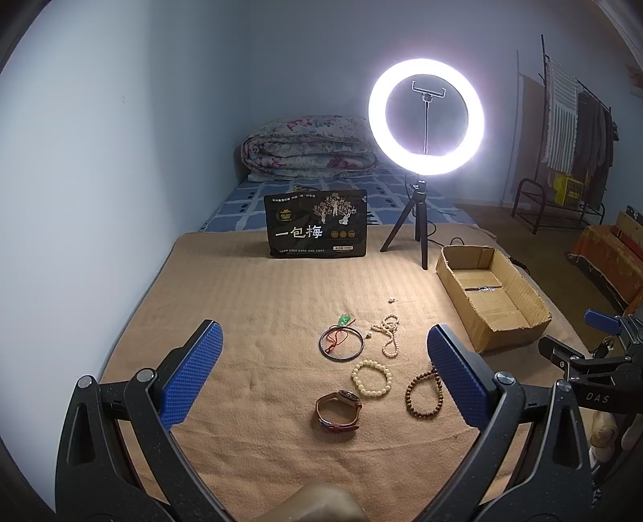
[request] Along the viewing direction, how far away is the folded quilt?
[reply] 117.1 cm.
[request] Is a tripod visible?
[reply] Yes.
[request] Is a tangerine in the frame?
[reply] No.
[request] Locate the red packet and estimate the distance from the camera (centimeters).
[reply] Red packet not found.
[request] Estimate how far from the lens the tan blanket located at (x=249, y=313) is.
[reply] 43.9 cm.
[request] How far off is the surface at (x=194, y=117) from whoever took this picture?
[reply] 68.7 cm.
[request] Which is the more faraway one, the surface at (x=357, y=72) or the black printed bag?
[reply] The surface at (x=357, y=72).
